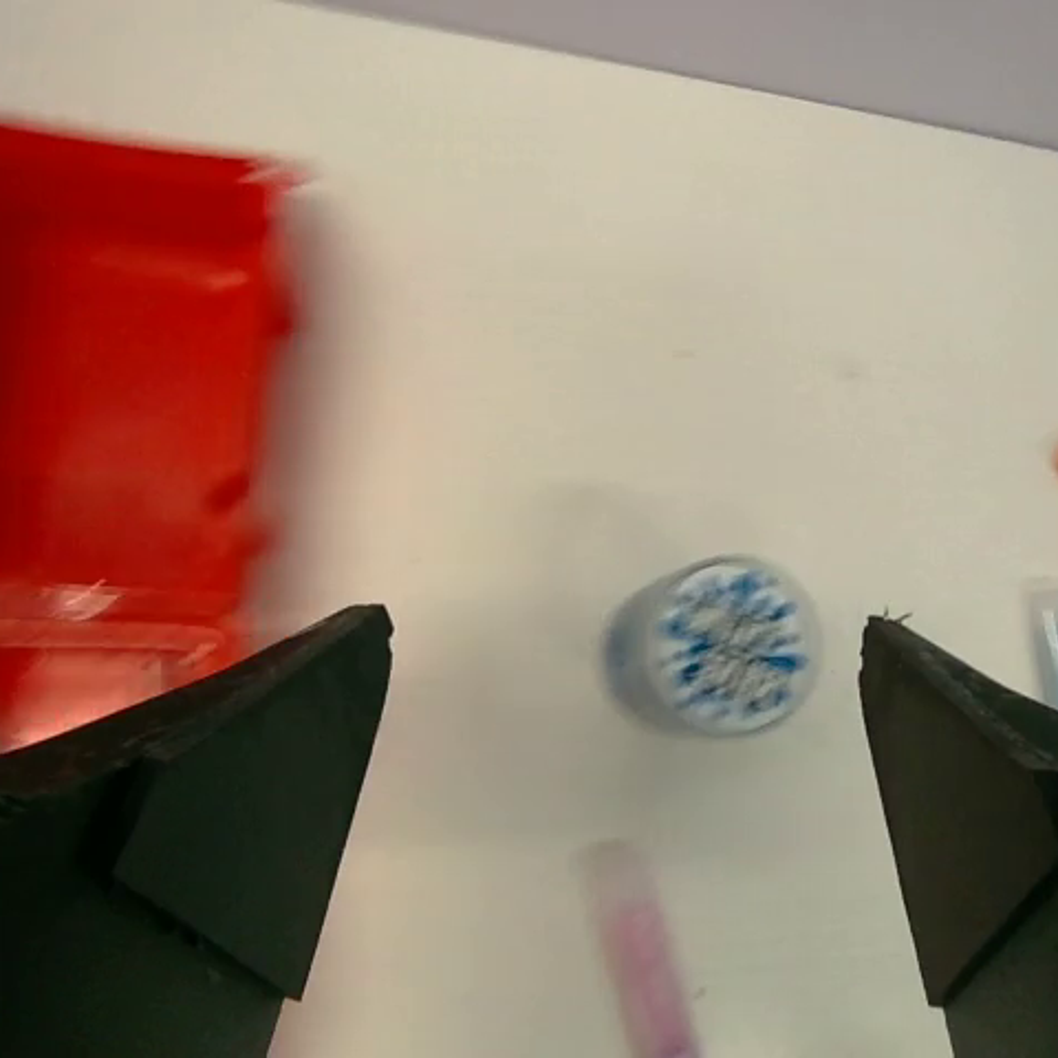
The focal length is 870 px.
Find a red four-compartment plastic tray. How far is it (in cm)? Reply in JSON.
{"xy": [104, 397], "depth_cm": 32.1}
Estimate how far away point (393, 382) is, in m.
0.351
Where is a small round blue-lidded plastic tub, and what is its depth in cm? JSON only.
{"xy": [715, 644], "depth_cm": 29.4}
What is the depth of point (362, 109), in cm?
37.0
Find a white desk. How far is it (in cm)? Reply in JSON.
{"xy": [832, 287], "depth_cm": 41.3}
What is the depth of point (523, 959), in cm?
32.3
